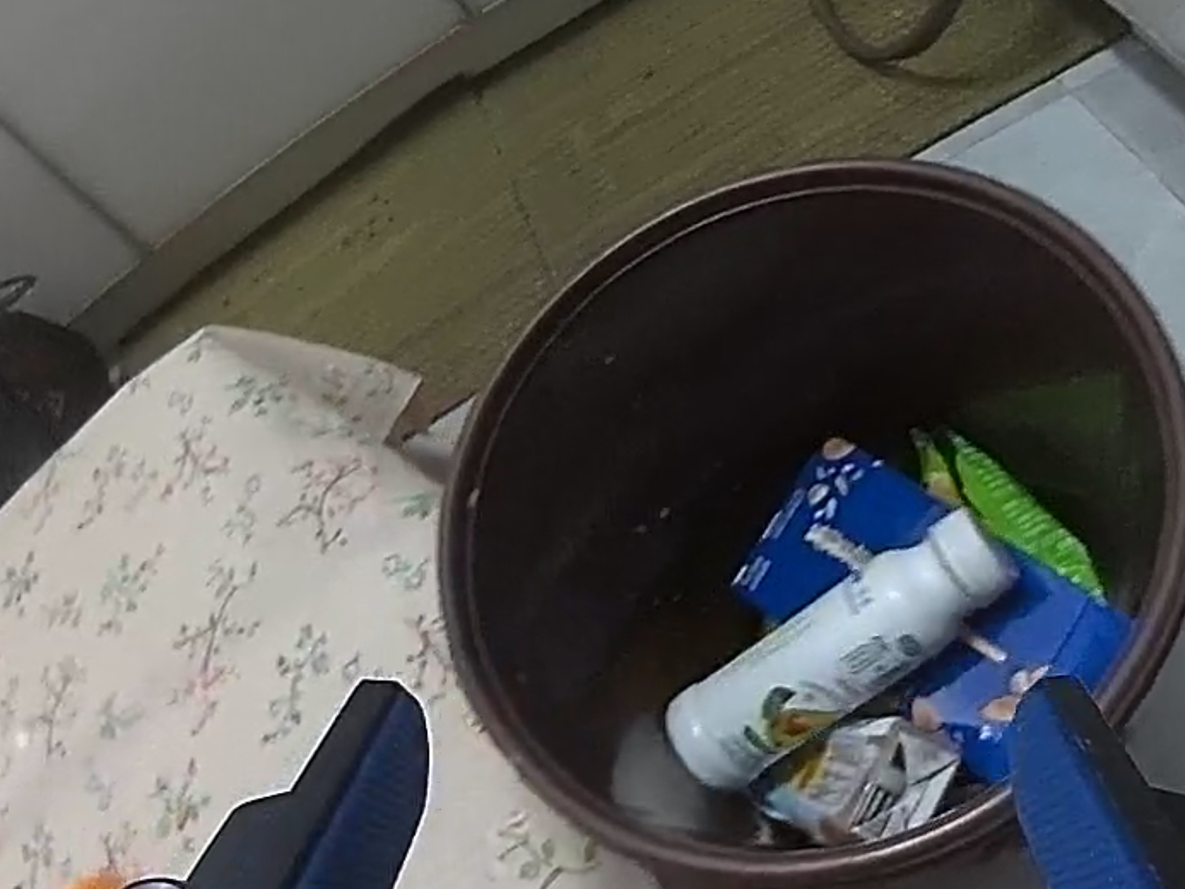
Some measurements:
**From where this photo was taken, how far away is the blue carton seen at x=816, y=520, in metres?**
~0.503 m.

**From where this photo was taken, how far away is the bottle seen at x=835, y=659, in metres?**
~0.426 m.

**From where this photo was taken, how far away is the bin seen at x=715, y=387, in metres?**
~0.466 m.

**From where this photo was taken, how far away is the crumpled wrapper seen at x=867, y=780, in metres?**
~0.416 m.

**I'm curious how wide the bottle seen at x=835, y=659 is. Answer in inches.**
~1.9 in.

